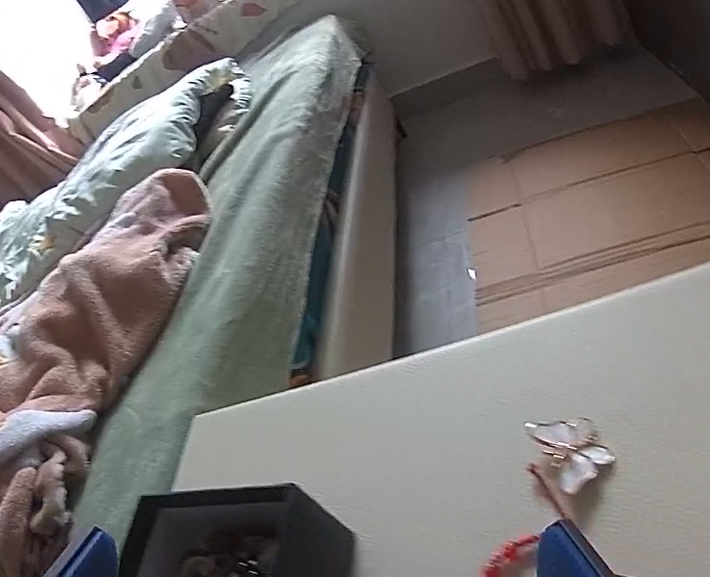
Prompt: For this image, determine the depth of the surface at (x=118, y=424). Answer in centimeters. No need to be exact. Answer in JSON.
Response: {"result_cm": 43}

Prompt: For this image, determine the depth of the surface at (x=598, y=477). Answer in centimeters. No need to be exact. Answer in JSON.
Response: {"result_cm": 20}

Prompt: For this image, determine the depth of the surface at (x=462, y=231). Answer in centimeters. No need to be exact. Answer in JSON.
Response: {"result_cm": 115}

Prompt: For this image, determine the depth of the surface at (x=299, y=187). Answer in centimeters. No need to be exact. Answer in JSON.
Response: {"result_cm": 73}

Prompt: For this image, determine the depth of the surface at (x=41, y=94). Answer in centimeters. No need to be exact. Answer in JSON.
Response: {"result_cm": 181}

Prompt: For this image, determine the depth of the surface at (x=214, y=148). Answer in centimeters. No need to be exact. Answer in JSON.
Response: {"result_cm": 88}

